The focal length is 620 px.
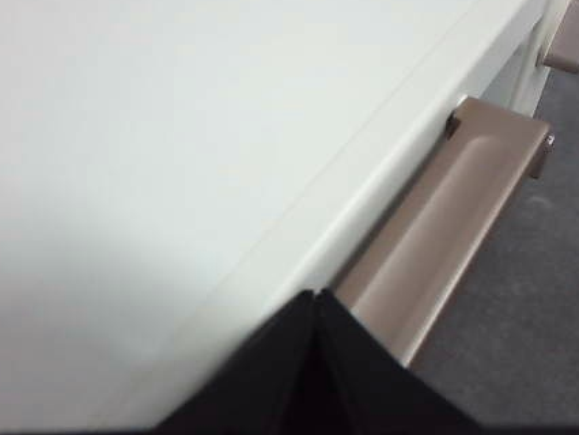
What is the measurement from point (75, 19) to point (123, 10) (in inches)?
0.57

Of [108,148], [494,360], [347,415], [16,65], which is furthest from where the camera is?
[494,360]

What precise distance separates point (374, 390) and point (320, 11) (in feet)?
0.448

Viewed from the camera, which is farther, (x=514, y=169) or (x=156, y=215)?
(x=514, y=169)

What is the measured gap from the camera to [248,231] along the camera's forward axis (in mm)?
138

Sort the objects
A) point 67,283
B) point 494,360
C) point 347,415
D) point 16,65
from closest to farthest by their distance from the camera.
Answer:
1. point 347,415
2. point 67,283
3. point 16,65
4. point 494,360

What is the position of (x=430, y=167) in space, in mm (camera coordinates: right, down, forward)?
(39, -14, 168)

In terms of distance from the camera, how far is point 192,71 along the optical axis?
173mm

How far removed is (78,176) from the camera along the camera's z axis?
149 millimetres

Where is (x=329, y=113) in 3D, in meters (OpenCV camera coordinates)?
(0.011, -0.028, 0.162)

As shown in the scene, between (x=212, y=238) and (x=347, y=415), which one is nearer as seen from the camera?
(x=347, y=415)

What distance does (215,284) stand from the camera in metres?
0.130

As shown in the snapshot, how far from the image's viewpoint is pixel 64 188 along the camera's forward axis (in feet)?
0.482

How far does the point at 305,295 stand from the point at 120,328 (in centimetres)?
3.7

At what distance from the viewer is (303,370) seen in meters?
0.107

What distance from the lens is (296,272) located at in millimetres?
132

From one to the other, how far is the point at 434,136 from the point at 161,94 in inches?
3.01

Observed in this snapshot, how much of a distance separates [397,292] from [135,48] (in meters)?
0.104

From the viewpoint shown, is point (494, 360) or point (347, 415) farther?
point (494, 360)

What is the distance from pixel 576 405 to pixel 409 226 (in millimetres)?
223

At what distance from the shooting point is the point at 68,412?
11.5 cm

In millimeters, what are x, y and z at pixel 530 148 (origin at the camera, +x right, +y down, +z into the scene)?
(68, -19, 171)

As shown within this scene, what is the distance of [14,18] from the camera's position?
0.622 ft
